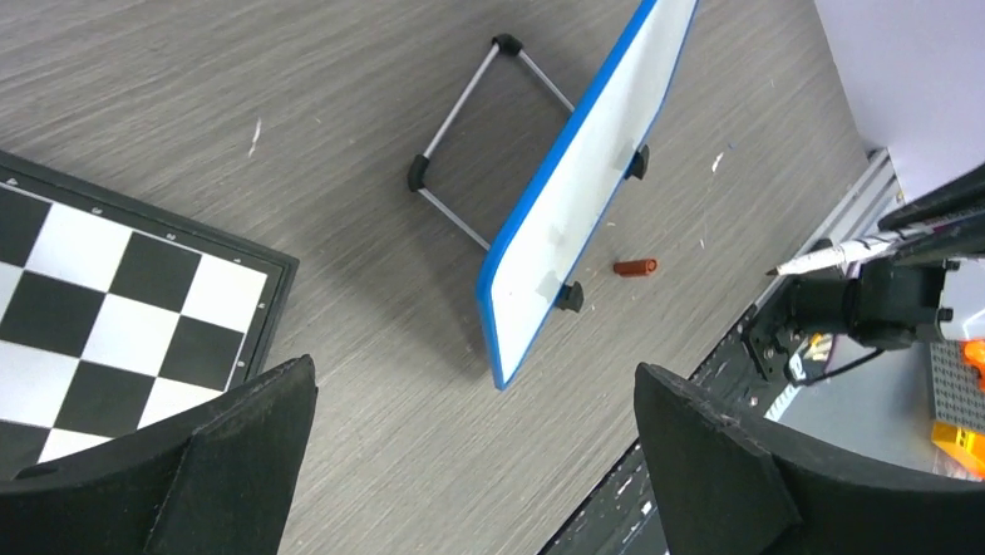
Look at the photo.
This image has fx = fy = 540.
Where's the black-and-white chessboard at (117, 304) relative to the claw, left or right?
left
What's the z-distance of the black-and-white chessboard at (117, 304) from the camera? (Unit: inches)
11.1 inches
